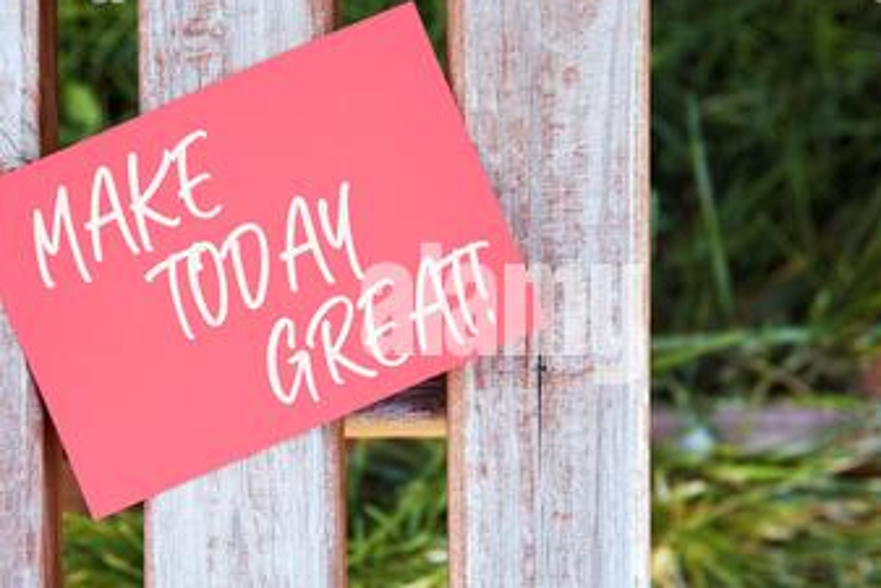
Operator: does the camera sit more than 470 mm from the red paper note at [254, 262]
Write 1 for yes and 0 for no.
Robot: 1
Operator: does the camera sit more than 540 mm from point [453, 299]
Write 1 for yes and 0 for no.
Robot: 1
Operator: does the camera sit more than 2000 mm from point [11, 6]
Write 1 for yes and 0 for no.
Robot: 0
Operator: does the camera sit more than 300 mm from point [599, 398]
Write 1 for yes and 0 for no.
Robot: 1
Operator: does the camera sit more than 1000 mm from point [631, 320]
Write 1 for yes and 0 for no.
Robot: 0
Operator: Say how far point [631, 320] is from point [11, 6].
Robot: 29.7 cm
